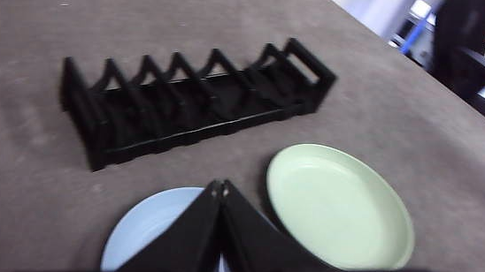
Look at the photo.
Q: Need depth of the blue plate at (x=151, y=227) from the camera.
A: 43cm, roughly.
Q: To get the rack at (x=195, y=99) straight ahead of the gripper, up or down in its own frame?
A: To aim directly at the rack at (x=195, y=99), the end effector must shift, in its own frame, down.
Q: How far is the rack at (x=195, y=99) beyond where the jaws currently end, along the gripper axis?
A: Looks like 41cm.
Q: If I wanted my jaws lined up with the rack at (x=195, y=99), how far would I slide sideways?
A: That's 3cm left.
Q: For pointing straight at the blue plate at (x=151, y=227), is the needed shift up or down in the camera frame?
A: Go down to aim at the blue plate at (x=151, y=227).
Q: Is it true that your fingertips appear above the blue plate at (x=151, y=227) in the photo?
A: Yes.
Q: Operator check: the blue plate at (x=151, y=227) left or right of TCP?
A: The answer is left.
